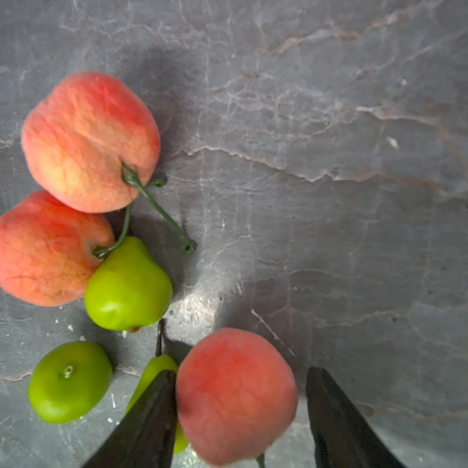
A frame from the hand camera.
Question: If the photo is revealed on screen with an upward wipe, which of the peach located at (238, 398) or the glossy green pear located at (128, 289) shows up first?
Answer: the peach

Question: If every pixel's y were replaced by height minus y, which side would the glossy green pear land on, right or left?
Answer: left

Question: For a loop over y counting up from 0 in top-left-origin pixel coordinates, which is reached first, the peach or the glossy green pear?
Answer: the glossy green pear

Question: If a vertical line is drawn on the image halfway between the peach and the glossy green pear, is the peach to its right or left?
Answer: right

